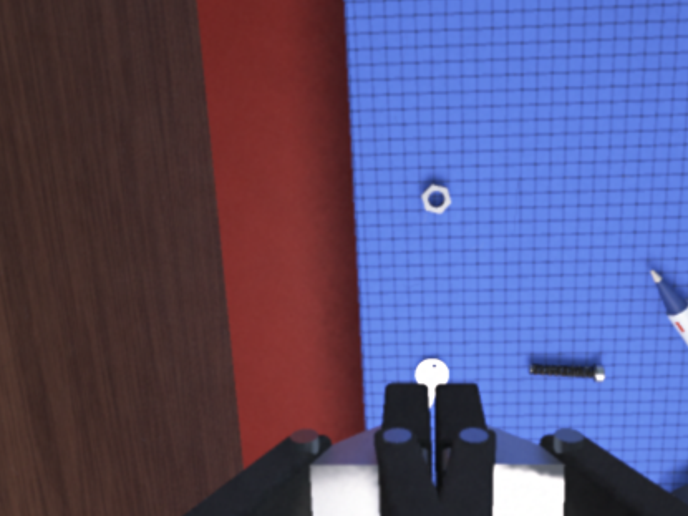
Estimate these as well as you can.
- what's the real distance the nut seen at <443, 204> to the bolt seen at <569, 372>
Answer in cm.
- 13.7 cm
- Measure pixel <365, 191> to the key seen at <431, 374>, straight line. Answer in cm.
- 12.8 cm
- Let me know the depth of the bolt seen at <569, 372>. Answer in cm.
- 42.6 cm
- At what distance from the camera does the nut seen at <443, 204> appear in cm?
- 40.8 cm
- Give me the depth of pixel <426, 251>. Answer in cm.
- 42.5 cm
